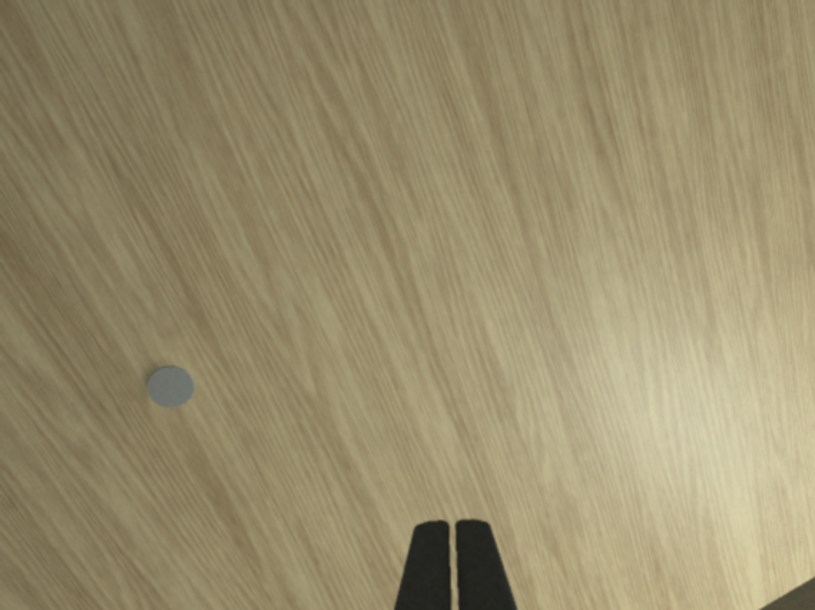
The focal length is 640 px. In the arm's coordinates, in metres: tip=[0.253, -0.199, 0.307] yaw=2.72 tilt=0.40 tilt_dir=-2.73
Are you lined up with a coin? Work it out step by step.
Coin: at (171, 387)
Going straight down, the gripper lands at: (319, 284)
Gap right in the image: about -0.084 m
Gap up in the image: about -0.048 m
Image right, in the arm's axes = (cos(yaw), sin(yaw)) = (cos(2.72), sin(2.72)) = (-0.912, 0.409)
Image up, in the arm's axes = (-sin(yaw), cos(yaw)) = (-0.409, -0.912)
Move = gap right * image right + gap up * image up = -0.084 * (-0.912, 0.409) + (-0.048) * (-0.409, -0.912) = (0.096, 0.009) m
New position = tip + move = (0.253, -0.199) + (0.096, 0.009) = (0.349, -0.190) m
Distance to move = sqrt(0.096^2 + 0.009^2) = 0.096 m
Lined up (within 0.02 m)? 0.096 >= 0.02, so no
